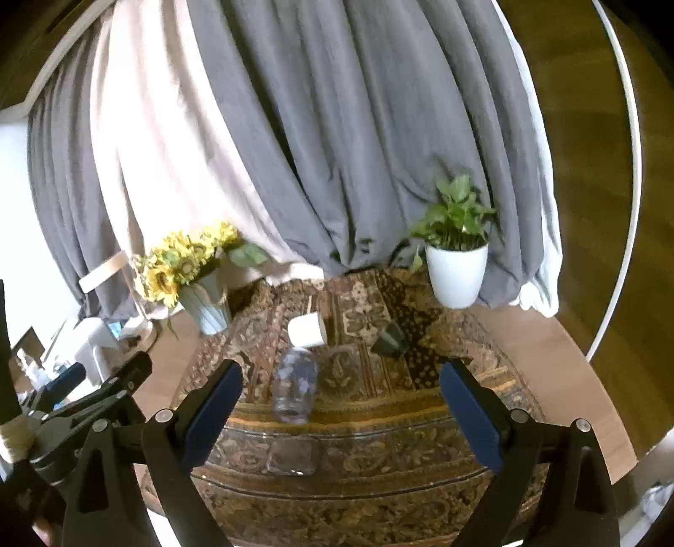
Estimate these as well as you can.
Work out which of the spot at pixel (x=245, y=101) and the spot at pixel (x=155, y=422) is closer to the camera. The spot at pixel (x=155, y=422)
Guess how far the spot at pixel (x=339, y=152) is from the lens. Measure in centimeters. 52.3 cm
Say the depth of the spot at pixel (x=184, y=115). Measure in centimeters. 42.8 cm
What's the depth to the spot at pixel (x=499, y=304) in centimeters? 50.1 cm
What distance is there between the spot at pixel (x=184, y=115) and the spot at pixel (x=155, y=422) in centimeters? 66.0 cm
What's the depth of the spot at pixel (x=338, y=444) in this frame in centimeters? 32.7 cm
Based on this photo, what's the distance between the spot at pixel (x=499, y=304) and the spot at pixel (x=245, y=101) in centimeters? 70.7 cm
Camera-to-spot at pixel (x=390, y=111) range in centimeters? 47.7 cm
